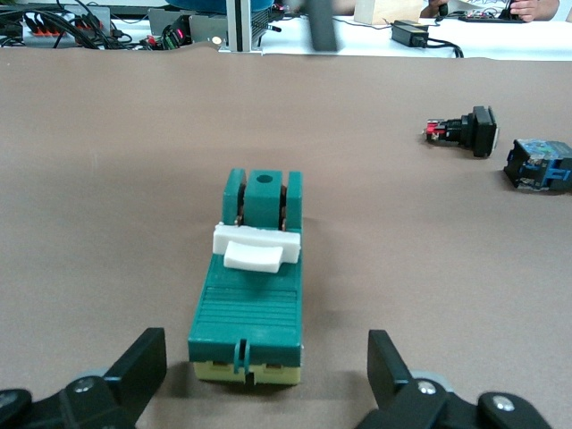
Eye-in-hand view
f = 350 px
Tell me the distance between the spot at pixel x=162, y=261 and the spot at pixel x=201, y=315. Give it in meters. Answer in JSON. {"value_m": 0.077}
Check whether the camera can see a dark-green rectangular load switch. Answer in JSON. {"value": true}
